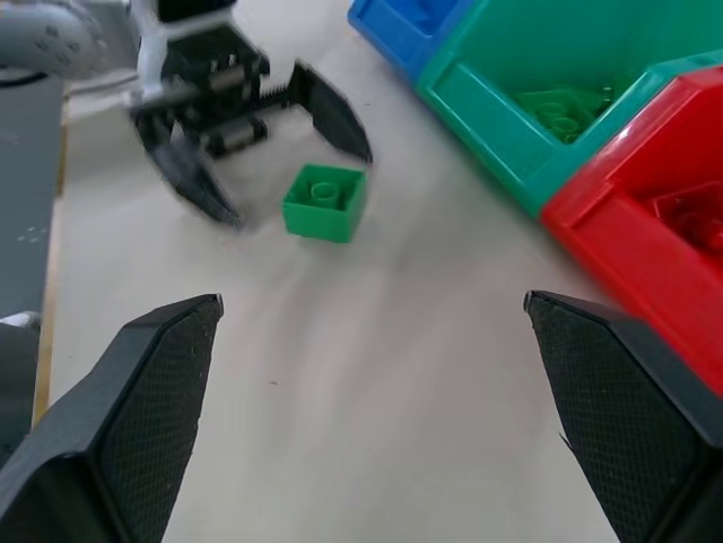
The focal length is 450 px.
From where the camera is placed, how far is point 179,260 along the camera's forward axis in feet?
0.708

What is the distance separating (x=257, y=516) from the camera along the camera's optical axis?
0.145 metres

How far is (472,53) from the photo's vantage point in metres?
0.243

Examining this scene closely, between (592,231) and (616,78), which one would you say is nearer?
(592,231)

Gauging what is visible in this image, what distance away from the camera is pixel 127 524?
0.061 m

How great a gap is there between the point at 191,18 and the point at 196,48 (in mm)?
22

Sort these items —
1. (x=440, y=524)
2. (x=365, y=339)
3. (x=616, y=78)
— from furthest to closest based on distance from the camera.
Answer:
(x=616, y=78) > (x=365, y=339) > (x=440, y=524)

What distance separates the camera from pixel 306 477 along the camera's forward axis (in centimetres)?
15.3

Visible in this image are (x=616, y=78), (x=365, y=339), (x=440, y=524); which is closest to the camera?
(x=440, y=524)

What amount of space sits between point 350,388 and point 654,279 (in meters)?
0.116

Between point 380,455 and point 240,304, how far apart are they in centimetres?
9.0

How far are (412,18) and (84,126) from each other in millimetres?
236

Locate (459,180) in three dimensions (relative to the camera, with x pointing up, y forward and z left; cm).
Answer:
(5.1, 24.9, -5.8)

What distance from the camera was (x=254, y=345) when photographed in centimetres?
18.8

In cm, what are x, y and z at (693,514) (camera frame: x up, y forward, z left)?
(-3.2, 5.8, -4.4)

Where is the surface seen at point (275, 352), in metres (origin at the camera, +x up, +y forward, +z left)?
(-0.034, 0.186, 0.034)

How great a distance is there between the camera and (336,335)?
19.2cm

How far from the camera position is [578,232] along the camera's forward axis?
17.5 centimetres

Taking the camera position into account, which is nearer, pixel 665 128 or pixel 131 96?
pixel 665 128

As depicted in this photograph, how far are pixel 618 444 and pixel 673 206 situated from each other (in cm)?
13.8

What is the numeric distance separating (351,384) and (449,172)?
0.454 feet

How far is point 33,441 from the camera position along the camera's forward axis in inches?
2.18

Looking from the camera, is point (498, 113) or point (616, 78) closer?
point (498, 113)
